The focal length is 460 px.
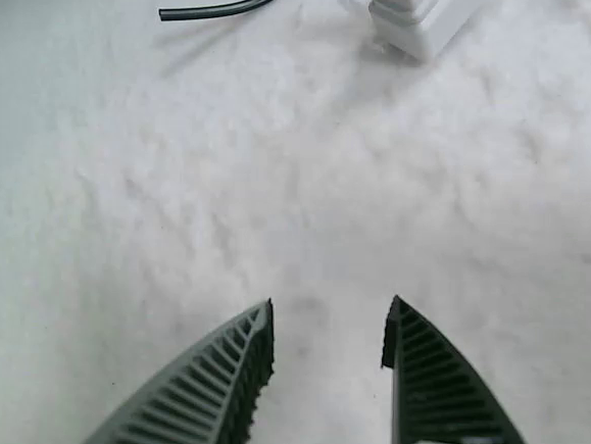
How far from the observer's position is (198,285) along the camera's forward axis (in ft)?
0.600

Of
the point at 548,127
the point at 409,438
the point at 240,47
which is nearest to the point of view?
the point at 409,438

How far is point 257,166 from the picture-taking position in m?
0.191

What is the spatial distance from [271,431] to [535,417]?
8.5 cm

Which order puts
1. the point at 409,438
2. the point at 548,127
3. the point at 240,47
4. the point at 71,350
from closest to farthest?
the point at 409,438 < the point at 548,127 < the point at 71,350 < the point at 240,47

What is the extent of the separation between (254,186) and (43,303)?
105mm

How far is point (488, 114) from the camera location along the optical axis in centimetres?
17.2

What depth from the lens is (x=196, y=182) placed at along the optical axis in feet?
0.647

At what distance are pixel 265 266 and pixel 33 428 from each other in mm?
114

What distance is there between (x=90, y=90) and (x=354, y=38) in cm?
13.0

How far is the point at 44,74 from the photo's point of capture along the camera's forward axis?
0.788 feet

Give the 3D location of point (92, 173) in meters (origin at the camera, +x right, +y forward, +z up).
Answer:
(-0.093, 0.214, 0.022)

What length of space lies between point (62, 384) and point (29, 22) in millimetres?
194

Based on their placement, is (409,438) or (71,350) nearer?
(409,438)

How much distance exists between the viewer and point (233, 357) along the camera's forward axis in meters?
0.106

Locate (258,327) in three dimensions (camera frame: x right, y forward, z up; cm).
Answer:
(-0.9, 11.3, -2.6)

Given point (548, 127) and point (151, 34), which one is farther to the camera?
point (151, 34)

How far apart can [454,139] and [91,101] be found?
169 millimetres

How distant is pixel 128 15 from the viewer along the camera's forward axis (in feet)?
0.775

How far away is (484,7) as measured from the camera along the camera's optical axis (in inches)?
7.27

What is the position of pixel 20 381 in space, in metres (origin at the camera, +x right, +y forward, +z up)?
(-0.114, 0.192, -0.066)

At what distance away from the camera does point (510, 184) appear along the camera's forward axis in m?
0.162

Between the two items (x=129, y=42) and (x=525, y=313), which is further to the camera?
(x=129, y=42)
